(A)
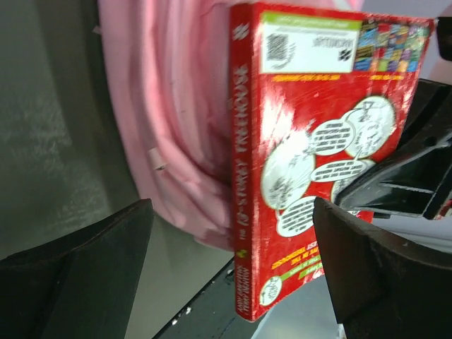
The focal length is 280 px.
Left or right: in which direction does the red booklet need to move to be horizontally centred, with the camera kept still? Left.
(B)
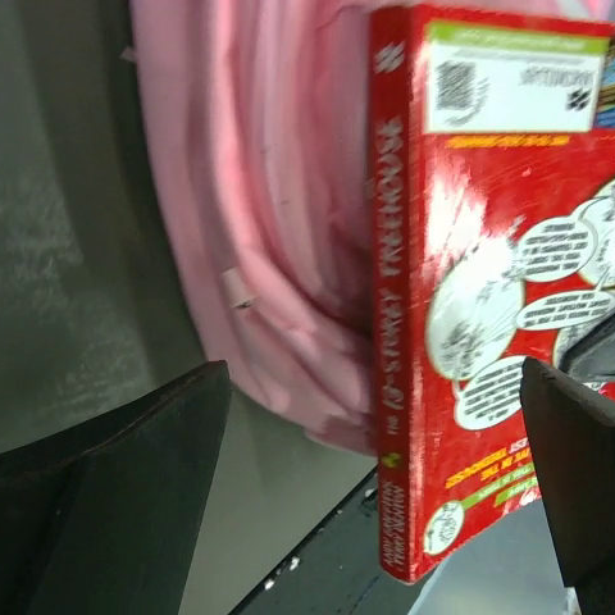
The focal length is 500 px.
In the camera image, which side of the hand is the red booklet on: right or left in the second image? Right.
